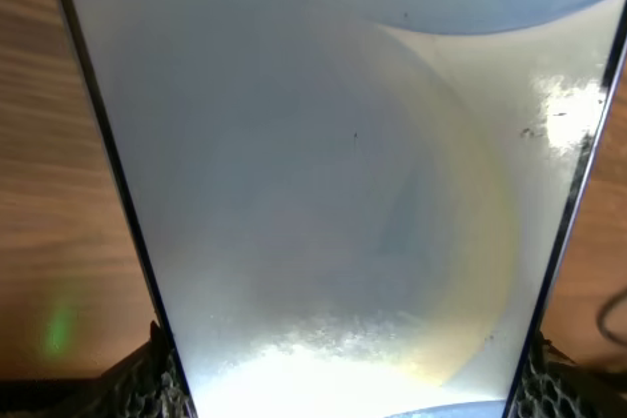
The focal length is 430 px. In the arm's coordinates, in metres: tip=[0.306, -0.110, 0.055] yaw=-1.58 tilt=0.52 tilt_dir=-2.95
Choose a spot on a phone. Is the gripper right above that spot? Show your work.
Phone: at (349, 112)
Spot straight below the gripper: (353, 361)
Offset right in the picture ≈ 0.003 m
Offset up in the picture ≈ 0.049 m
Picture right, in the arm's axes = (cos(yaw), sin(yaw)) = (cos(-1.58), sin(-1.58)) = (-0.009, -1.000)
Picture up, in the arm's axes = (-sin(yaw), cos(yaw)) = (1.000, -0.009)
Move = offset right × picture right + offset up × picture up = 0.003 × (-0.009, -1.000) + 0.049 × (1.000, -0.009) = (0.049, -0.003) m
Target = tip + move = (0.306, -0.110) + (0.049, -0.003) = (0.355, -0.113) m
Distance to move = √(0.049² + (-0.003)²) = 0.049 m
Lined up (within 0.02 m)? 0.049 ≥ 0.02, so no
